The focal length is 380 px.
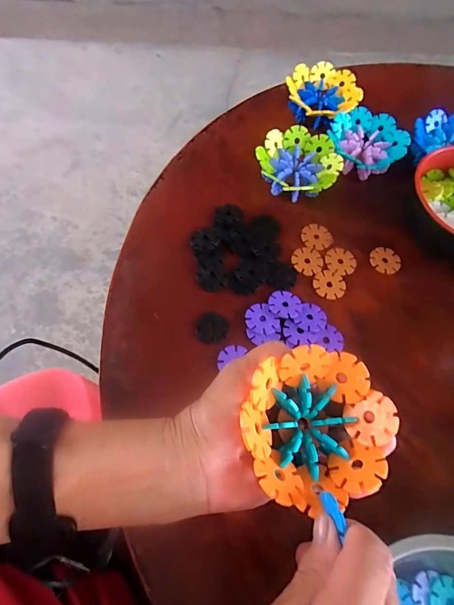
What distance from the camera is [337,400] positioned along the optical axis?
240 millimetres

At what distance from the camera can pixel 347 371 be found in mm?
234

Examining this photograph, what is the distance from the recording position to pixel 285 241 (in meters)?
0.403

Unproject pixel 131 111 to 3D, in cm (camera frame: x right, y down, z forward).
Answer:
(-31.0, -61.8, 120.5)

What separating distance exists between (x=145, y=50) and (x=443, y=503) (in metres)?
1.508

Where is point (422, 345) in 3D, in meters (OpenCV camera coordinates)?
(0.187, 0.041, 0.370)

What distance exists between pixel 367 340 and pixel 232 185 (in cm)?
22.3

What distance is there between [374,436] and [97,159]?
1144 mm

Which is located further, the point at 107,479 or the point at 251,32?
the point at 251,32

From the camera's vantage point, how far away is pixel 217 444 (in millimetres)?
212

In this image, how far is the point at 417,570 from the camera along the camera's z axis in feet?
0.903

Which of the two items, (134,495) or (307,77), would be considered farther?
(307,77)

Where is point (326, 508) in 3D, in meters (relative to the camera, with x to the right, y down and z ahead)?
(0.051, 0.107, 0.200)

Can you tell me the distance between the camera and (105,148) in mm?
1138

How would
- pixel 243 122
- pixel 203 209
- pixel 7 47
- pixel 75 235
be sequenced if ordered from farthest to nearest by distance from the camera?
pixel 7 47
pixel 75 235
pixel 243 122
pixel 203 209

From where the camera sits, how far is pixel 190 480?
8.19 inches

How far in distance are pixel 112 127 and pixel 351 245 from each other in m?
1.027

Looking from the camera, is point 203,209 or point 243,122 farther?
point 243,122

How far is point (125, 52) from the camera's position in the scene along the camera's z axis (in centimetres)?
130.3

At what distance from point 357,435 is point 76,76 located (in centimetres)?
146.7

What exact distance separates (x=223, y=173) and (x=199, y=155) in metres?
0.039

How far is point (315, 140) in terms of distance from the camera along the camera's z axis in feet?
1.382

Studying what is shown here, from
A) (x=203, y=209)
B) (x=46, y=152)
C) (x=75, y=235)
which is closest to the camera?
(x=203, y=209)
